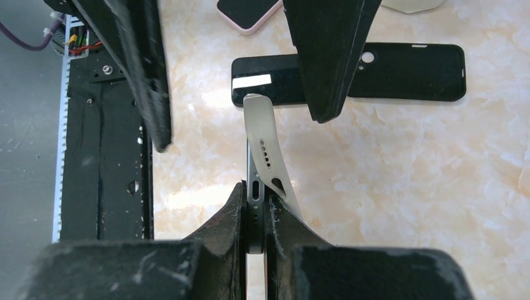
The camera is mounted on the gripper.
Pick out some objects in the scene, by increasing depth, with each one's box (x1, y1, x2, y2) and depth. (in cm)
- white object: [243, 94, 302, 221], 11.0 cm
- black smartphone: [232, 42, 466, 106], 35.0 cm

